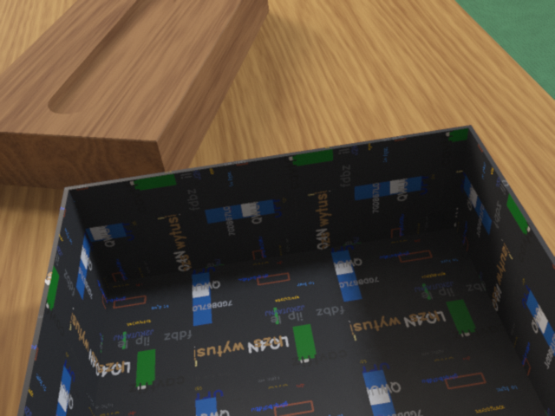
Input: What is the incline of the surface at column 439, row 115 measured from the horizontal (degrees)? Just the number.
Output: 0
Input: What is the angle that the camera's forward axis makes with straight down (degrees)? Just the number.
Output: 48
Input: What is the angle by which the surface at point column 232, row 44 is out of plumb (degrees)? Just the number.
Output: 0
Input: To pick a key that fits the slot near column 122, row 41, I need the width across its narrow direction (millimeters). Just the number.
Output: 26
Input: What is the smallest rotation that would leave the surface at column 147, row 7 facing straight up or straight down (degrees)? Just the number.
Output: 0
